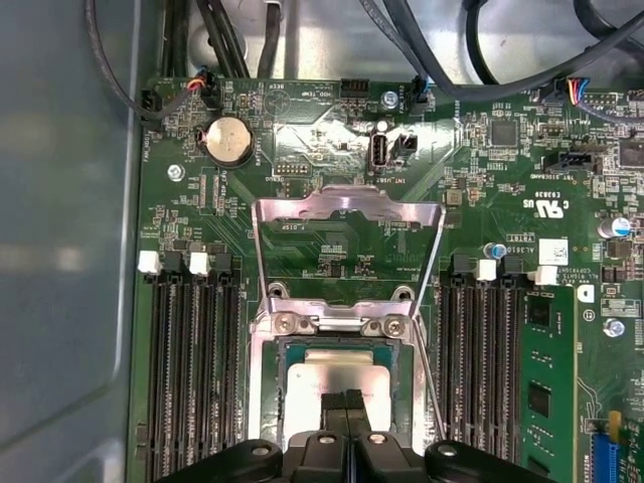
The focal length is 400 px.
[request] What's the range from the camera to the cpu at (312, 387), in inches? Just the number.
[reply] 6.5
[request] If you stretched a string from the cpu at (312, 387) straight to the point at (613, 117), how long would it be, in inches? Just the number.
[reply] 6.6
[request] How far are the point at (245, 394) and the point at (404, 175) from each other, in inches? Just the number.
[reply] 4.7
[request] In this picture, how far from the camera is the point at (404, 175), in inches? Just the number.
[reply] 7.0
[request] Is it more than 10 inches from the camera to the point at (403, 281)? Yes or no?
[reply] no
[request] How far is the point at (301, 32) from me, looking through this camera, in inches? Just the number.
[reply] 7.7
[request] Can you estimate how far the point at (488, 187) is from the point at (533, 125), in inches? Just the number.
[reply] 1.4
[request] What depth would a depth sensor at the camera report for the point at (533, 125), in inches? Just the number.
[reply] 7.0
